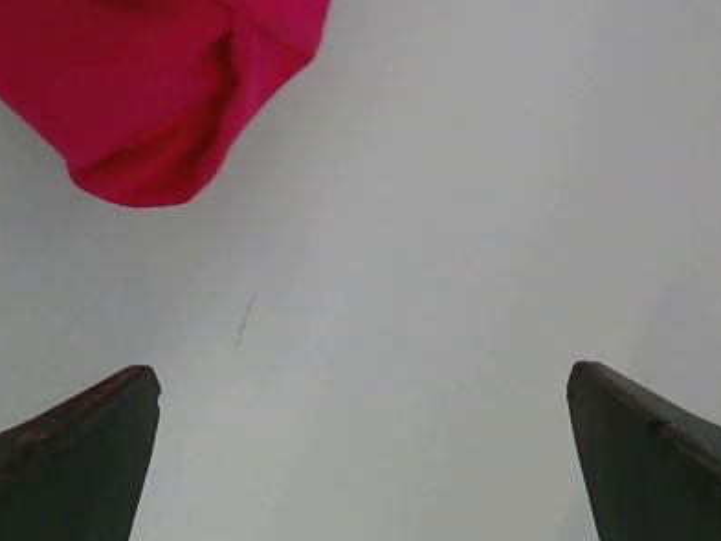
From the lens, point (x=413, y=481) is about 37 cm away.
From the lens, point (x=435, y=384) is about 37 cm away.
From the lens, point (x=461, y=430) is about 38 cm away.
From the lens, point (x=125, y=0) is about 23 cm away.
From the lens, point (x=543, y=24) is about 40 cm away.
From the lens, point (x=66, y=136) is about 25 cm away.
